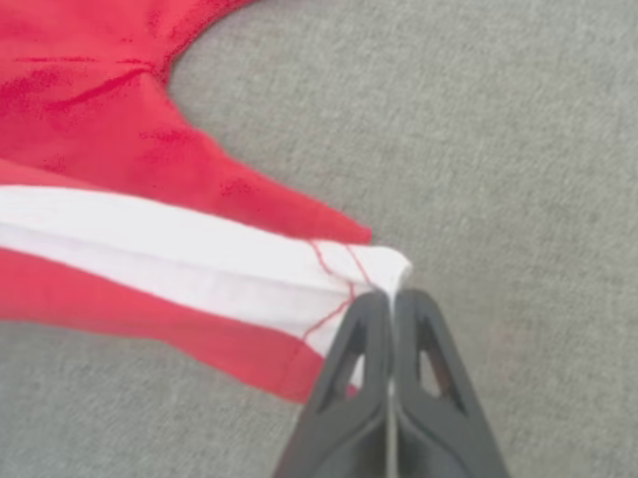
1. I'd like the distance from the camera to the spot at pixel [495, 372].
0.195 metres
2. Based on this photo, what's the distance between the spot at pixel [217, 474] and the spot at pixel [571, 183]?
0.144 metres
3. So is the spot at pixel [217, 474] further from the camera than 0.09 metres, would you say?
Yes
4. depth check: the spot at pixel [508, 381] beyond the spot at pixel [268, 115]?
No
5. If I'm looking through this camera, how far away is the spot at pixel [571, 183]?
0.210 metres
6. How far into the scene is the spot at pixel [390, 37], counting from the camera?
0.239 metres
